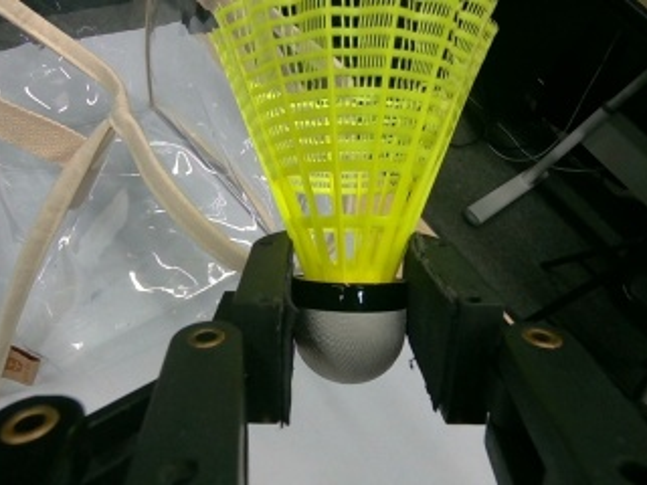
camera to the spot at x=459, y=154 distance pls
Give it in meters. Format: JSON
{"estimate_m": 1.613}
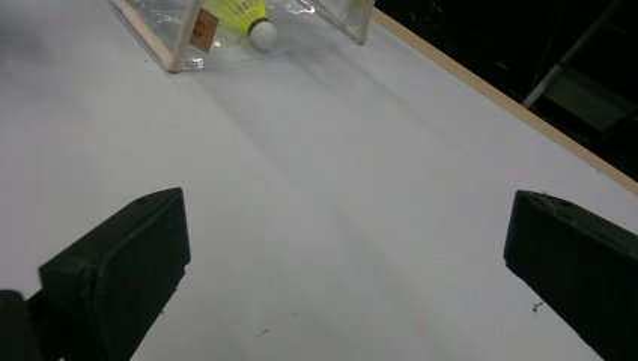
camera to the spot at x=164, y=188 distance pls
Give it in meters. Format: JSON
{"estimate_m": 0.211}
